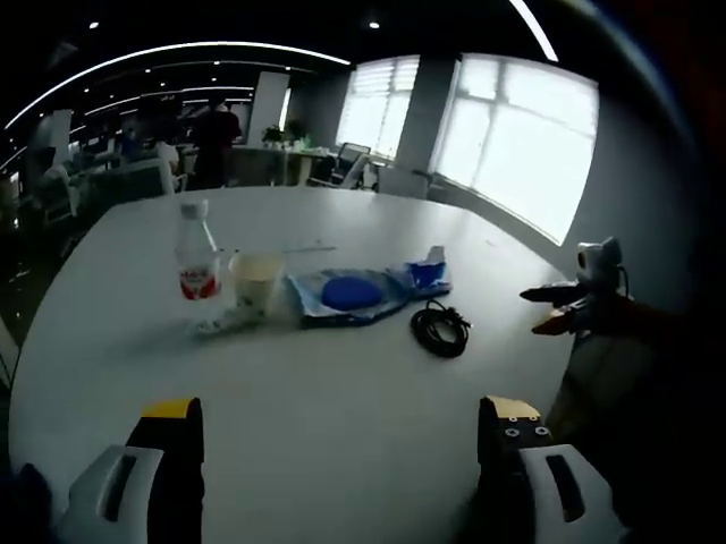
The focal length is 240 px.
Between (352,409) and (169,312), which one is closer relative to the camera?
(352,409)

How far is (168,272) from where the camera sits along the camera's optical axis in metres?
0.373

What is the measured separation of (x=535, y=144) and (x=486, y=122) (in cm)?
64.9

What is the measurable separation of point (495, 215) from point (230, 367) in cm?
250.8

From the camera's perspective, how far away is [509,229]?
1928 millimetres

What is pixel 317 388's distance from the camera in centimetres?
26.7

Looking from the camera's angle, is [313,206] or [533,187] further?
[533,187]

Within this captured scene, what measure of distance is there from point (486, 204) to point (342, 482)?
258.5 cm

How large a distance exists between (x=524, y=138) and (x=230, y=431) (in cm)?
275.3

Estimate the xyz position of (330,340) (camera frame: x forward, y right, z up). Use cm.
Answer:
(32.9, -3.3, -7.6)

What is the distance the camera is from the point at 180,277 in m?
0.241

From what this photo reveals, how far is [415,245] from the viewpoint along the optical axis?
2.066 ft

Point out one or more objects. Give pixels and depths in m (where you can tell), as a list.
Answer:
- blue tissue pack (429, 270): 0.481 m
- clear water bottle (197, 268)
- coiled black cable (441, 328)
- paper cup (256, 280): 0.310 m
- blue pouch (349, 294): 0.398 m
- white table (340, 453): 0.206 m

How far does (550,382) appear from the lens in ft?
1.013

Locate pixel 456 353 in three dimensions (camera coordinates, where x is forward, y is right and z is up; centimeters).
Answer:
(34.2, 16.0, -10.4)

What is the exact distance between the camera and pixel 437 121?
7.554ft

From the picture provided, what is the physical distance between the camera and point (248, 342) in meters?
0.298

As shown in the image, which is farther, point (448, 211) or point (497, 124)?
point (497, 124)
